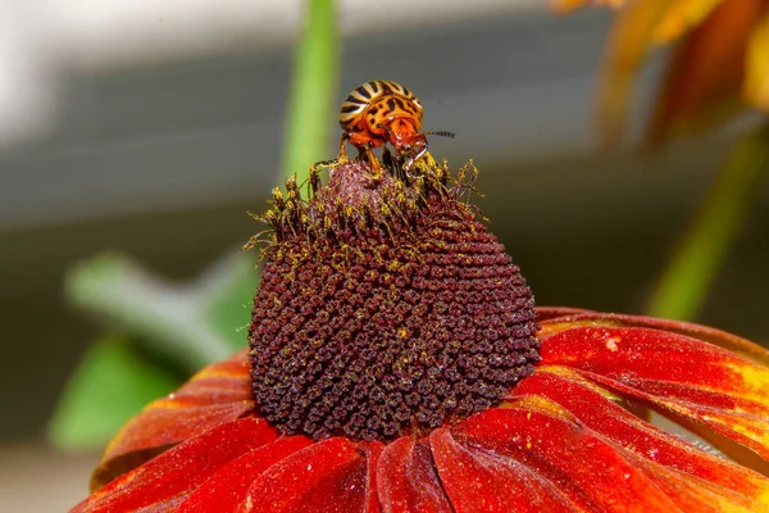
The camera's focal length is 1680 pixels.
Operator: Tell me the distance from the viewpoint to the flower petal at (180, 417). (Unit: inches) Round it.
Robot: Around 6 inches.
Operator: Tell me the distance from the viewpoint to the red petal at (650, 444). (Unit: inches) Round it.
Robot: Around 5 inches.
Operator: Tell me the distance from the viewpoint to the colorado potato beetle. (Unit: inches) Round it.
Robot: Around 5 inches.
Operator: Tell me the distance from the viewpoint to the green leaf at (107, 394). (Unit: inches) Round it.
Robot: Around 8 inches.
Operator: Tell me the distance from the viewpoint to the flower disc florets. (Unit: inches) Round it.
Robot: Around 5 inches.
Operator: Tell me the distance from the viewpoint to the point at (406, 237). (Unit: inches) Round it.
Robot: Around 5 inches.
Operator: If I'm looking through this camera, how far away is the point at (417, 180)? (Unit: inches) Round it.
Robot: It's roughly 5 inches from the lens.
Operator: What's the distance to the point at (365, 346) from the camera position? (Unit: inches) Round it.
Robot: 5 inches or so.
